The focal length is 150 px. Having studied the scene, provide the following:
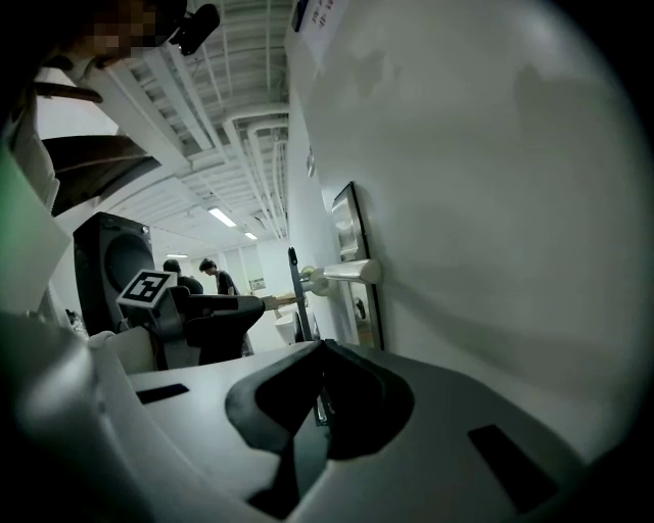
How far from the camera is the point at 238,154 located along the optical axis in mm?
1208

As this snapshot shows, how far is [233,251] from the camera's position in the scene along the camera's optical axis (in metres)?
5.20

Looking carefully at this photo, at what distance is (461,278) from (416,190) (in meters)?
0.11

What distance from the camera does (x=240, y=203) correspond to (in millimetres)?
2567

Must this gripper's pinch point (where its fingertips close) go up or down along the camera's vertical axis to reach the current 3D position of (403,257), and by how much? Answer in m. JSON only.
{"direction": "up", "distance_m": 0.063}

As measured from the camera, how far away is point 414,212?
0.555 ft

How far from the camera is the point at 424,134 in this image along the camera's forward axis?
117mm

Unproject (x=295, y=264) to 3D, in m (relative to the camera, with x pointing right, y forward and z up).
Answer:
(-0.113, 0.576, 0.002)

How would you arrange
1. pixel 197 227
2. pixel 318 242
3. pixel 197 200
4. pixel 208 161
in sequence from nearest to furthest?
pixel 318 242 < pixel 208 161 < pixel 197 200 < pixel 197 227

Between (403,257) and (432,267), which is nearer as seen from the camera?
(432,267)

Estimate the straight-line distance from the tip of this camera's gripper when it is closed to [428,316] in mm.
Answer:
159

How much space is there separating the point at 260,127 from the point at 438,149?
1491mm

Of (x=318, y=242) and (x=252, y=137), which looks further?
(x=252, y=137)

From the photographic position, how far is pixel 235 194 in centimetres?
220.5

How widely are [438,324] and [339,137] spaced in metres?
0.39

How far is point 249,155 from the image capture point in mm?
1343

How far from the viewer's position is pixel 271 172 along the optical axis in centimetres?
180.4

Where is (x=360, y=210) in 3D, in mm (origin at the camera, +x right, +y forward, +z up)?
(67, 289, 105)

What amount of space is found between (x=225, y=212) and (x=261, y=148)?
6.155 ft

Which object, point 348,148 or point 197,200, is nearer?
point 348,148

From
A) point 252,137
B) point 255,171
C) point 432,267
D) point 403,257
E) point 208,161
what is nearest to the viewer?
point 432,267

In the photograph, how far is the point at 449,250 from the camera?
0.444ft

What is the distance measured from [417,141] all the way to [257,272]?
5.84m

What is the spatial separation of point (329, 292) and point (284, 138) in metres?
1.45

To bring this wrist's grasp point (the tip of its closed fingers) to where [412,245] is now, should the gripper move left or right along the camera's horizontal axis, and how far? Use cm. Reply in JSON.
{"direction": "right", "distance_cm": 12.0}

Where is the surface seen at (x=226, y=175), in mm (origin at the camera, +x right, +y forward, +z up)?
(-1331, 1690, 1201)

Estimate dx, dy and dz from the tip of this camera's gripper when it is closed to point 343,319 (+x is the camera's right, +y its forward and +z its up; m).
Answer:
(0.091, 0.592, -0.203)
